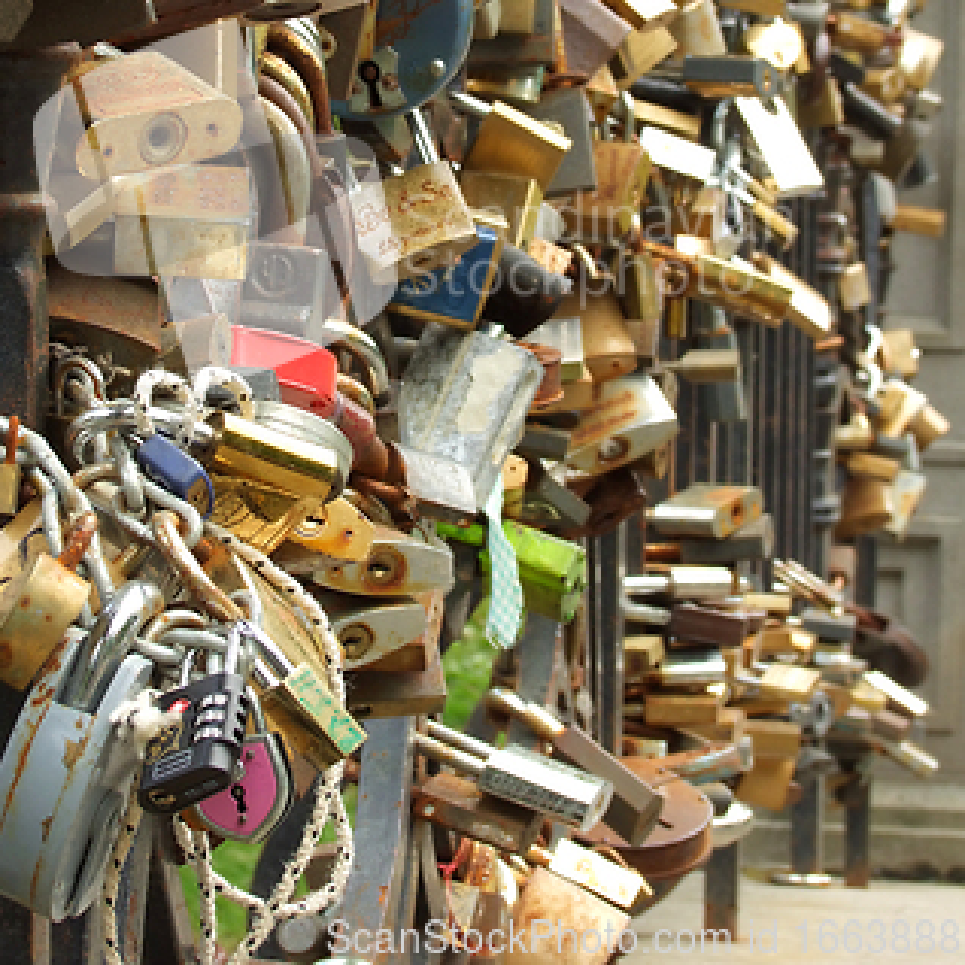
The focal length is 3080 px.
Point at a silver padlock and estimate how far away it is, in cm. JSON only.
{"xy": [68, 769], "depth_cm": 84.5}
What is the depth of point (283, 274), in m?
1.114
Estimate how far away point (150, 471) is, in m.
0.925
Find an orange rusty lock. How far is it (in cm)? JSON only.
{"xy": [34, 611], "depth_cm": 87.2}
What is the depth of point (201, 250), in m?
0.982
